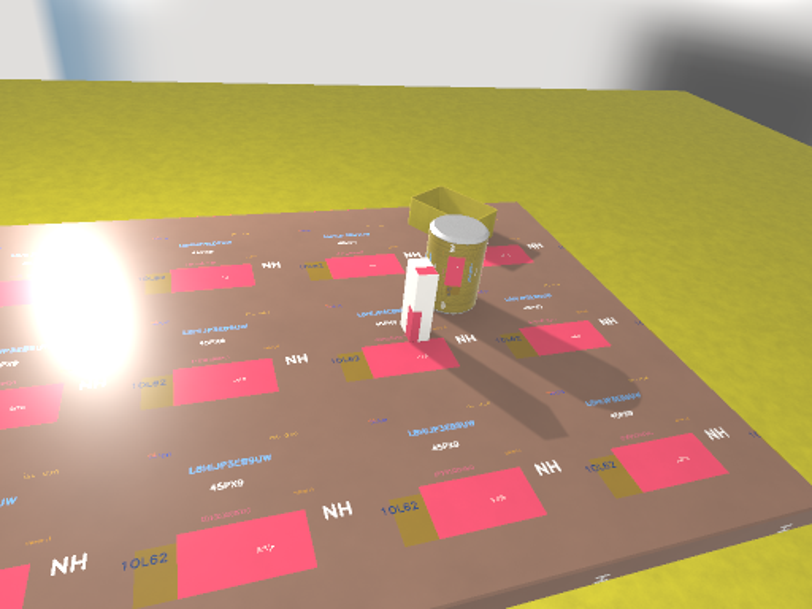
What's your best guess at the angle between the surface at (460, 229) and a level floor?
0°

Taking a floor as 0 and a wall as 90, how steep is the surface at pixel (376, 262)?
0°

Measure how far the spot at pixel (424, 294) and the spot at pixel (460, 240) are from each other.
8.5 centimeters

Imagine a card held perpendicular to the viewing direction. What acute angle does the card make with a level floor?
56°

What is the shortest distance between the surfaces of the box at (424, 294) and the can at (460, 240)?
3.2 centimeters

